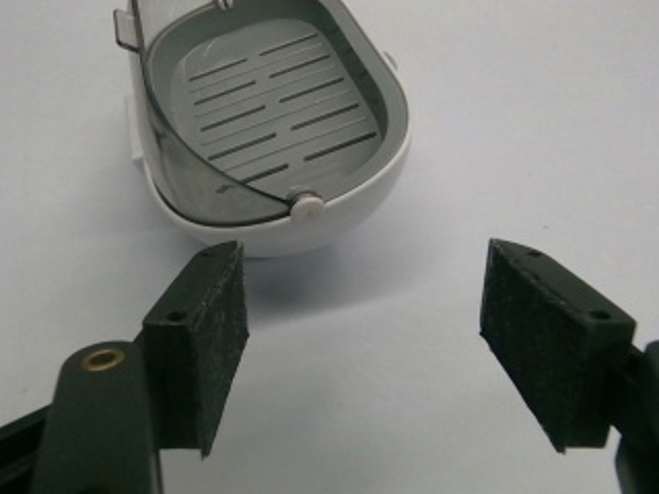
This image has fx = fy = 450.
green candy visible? No
Nearer to camera: the point at (x=610, y=348), or the point at (x=336, y=318)? Closer: the point at (x=610, y=348)
Find the soap dish. Give the pixel, then the depth in millimeters. (x=268, y=124), 156mm
